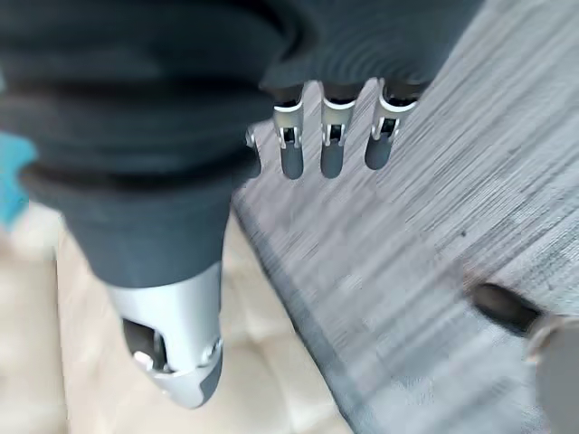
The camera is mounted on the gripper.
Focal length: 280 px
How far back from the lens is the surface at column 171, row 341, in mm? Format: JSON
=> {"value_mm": 61}
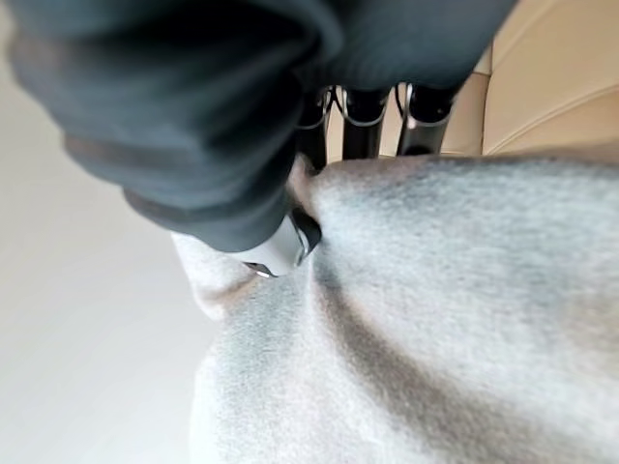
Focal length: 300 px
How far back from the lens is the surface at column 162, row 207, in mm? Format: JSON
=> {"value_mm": 62}
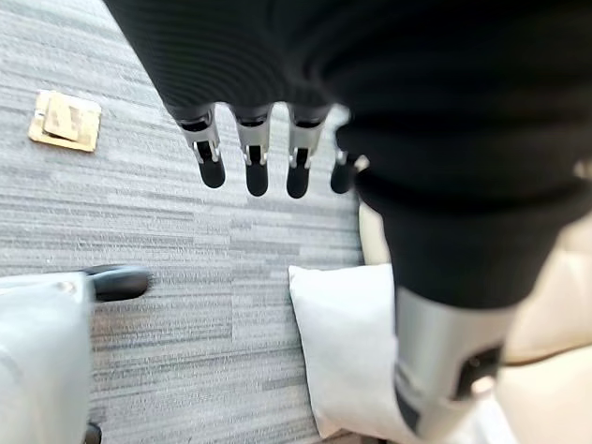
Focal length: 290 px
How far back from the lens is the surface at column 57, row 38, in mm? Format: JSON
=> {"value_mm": 606}
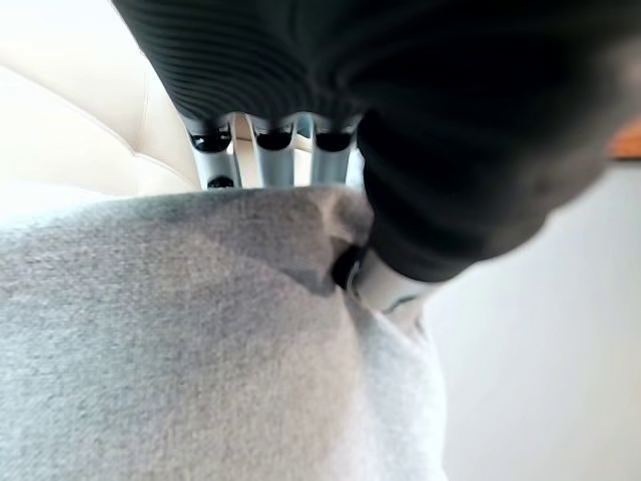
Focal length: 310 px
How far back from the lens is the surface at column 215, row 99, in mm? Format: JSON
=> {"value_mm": 83}
